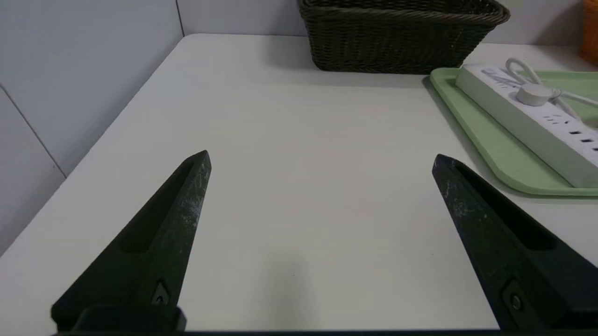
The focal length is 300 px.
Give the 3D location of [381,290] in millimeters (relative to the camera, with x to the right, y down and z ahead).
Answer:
(60, 86, 216)

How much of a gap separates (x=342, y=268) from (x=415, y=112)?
0.840 feet

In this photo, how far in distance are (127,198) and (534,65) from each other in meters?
0.665

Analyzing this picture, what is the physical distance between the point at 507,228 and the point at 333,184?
0.697 feet

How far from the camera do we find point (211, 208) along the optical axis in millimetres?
268

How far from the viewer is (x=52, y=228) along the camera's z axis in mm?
247

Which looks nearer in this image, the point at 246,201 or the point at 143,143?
the point at 246,201

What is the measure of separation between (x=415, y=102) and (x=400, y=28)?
10.3 cm

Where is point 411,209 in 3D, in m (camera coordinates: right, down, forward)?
(0.103, 0.036, 0.273)

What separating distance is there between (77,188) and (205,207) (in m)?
0.128

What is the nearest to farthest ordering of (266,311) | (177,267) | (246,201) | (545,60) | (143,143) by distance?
(177,267) → (266,311) → (246,201) → (143,143) → (545,60)

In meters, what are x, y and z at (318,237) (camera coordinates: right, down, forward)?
(0.016, 0.055, 0.248)

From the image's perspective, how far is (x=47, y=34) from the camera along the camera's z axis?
0.283 m

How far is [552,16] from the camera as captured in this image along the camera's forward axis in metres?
0.568

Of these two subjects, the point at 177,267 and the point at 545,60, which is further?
the point at 545,60

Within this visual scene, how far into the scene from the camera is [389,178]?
30.3cm

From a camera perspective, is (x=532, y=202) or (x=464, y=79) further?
(x=464, y=79)

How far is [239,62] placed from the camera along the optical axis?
498 millimetres

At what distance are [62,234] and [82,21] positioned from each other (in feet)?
0.773

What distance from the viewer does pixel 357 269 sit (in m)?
0.227

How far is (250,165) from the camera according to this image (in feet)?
1.023

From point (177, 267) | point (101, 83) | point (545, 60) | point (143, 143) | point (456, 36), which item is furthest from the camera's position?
point (545, 60)

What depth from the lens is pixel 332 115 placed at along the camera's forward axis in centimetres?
38.6
